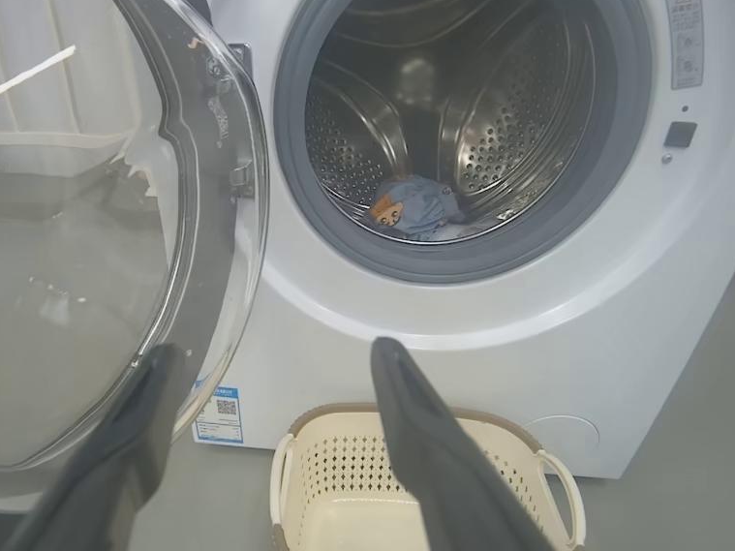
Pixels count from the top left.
1. Which is further off, the spot at pixel x=682, y=119 or the spot at pixel x=569, y=308?
the spot at pixel x=569, y=308
2. Could you estimate how far the spot at pixel x=368, y=211 is from the camera?
roughly 668 millimetres
3. Check if the spot at pixel x=725, y=123 is closer to camera than the spot at pixel x=433, y=444. Answer yes or no.
no
